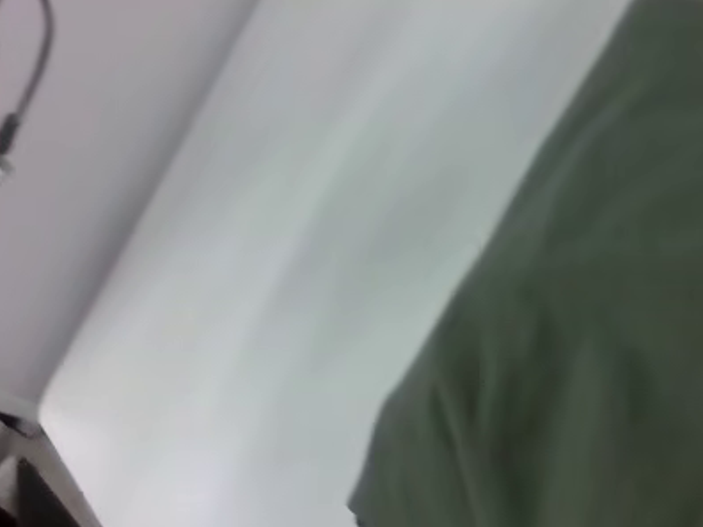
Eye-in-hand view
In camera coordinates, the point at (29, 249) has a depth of 90.7 centimetres.
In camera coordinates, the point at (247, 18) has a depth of 93.7 centimetres.
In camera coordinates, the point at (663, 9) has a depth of 43.1 centimetres.
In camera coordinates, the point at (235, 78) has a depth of 87.4 centimetres.
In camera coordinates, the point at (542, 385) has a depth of 34.8 centimetres.
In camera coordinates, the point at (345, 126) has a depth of 65.3 centimetres.
